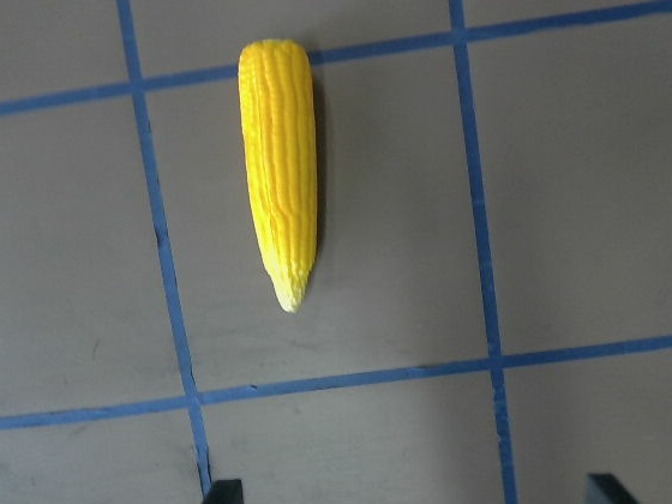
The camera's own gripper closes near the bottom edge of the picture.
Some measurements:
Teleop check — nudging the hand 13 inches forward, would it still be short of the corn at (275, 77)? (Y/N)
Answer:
N
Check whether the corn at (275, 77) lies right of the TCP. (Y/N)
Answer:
N
